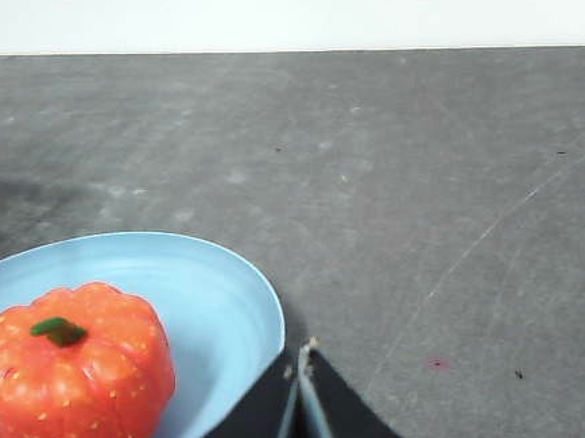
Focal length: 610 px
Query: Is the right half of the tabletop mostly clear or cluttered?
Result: Mostly clear
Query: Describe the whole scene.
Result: An orange toy-like pumpkin with a green stem sits on a light blue round plate at the lower left. The plate rests on a worn grey surface with scratches and small marks, and a dark gripper reaches in from the bottom edge. Behind the surface is a plain white background.
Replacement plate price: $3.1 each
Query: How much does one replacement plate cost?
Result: One replacement plate costs $3.1.
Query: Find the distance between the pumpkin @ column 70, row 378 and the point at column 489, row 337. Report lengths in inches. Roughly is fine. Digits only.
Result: 8
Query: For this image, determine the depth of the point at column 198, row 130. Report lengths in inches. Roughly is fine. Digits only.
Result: 22
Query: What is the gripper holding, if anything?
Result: Nothing visible
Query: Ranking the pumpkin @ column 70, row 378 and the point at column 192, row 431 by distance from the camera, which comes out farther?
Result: point at column 192, row 431
